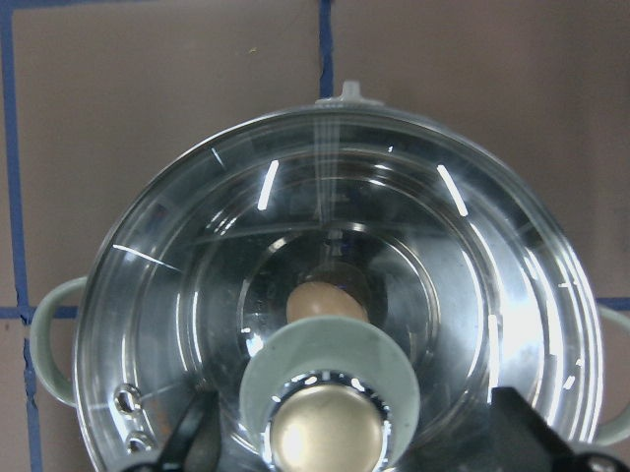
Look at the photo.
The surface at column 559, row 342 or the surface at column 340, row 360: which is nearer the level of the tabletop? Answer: The surface at column 559, row 342
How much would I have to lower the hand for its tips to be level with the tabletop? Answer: 18.2 centimeters
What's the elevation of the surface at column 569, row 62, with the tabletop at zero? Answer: 0.0 centimeters
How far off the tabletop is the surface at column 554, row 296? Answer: 12.6 centimeters
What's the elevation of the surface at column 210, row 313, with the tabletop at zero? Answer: 7.6 centimeters
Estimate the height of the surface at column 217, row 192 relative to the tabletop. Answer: 11.0 centimeters
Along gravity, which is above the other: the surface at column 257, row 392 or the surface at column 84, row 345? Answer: The surface at column 257, row 392
